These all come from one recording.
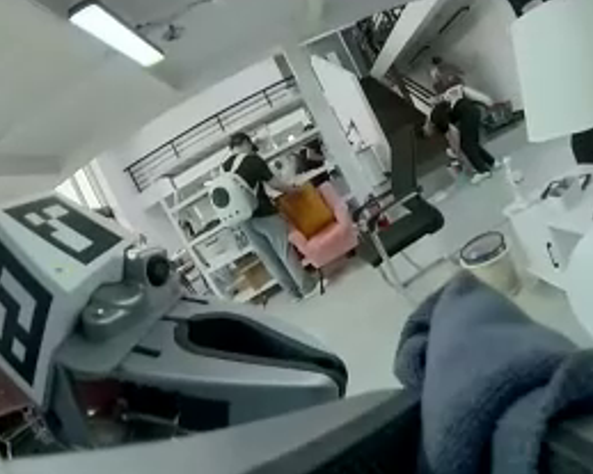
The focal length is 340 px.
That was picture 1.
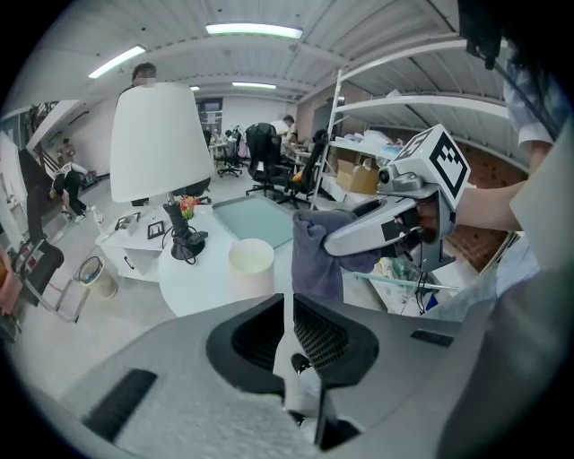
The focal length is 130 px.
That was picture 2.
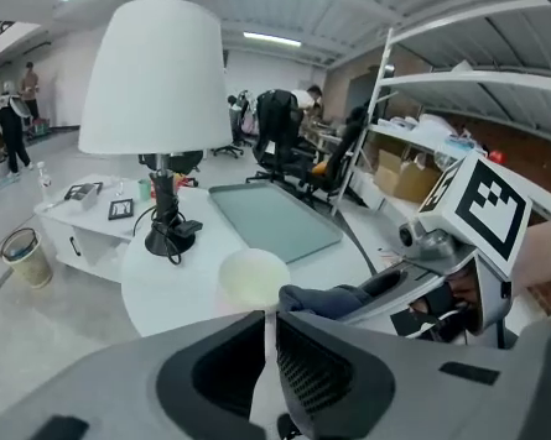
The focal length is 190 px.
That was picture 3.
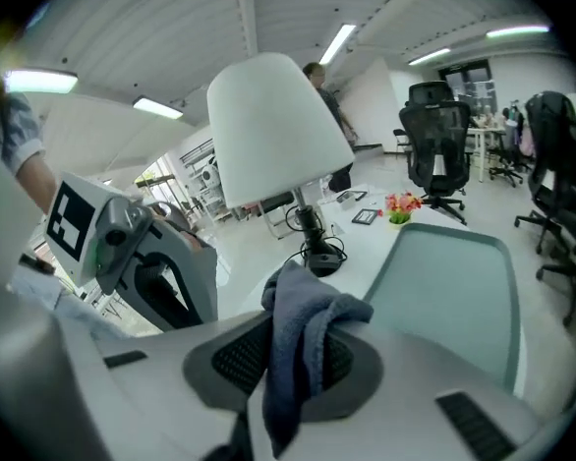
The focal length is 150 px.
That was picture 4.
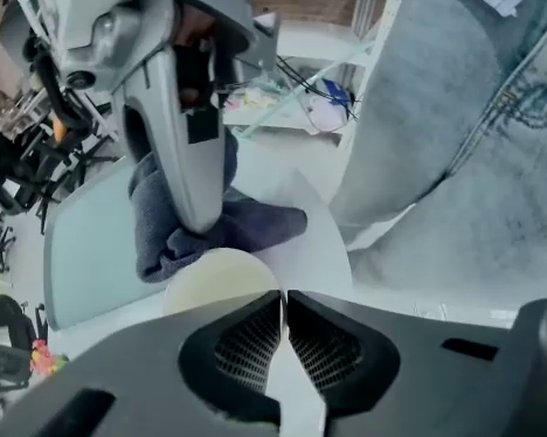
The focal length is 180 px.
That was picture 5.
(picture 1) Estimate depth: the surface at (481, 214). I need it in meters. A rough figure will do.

2.6m

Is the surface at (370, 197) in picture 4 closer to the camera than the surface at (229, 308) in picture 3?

nope

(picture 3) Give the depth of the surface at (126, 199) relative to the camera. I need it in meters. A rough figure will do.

0.8m

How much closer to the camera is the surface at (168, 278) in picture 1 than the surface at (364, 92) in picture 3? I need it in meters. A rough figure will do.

1.7m

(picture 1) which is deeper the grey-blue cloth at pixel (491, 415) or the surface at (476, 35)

the surface at (476, 35)

